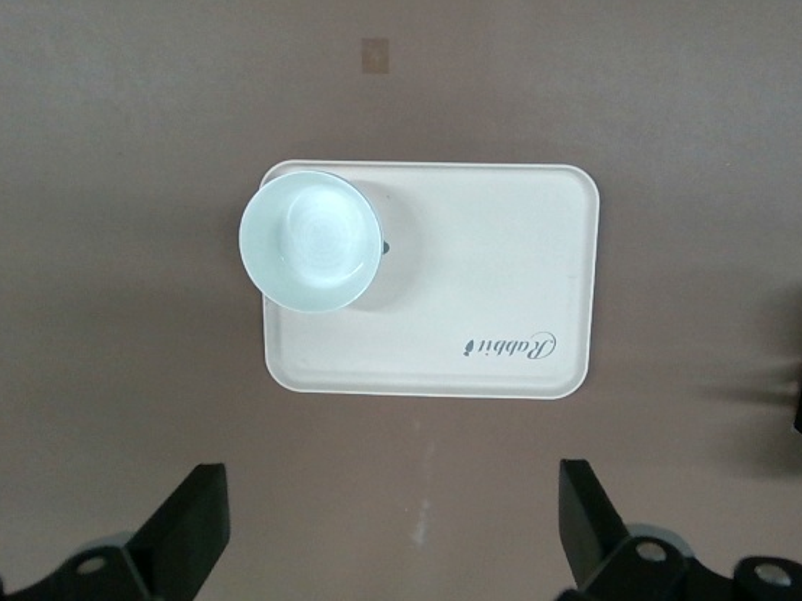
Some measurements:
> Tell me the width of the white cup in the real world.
11.9 cm
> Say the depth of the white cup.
50.5 cm
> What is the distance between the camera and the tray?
52.2 cm
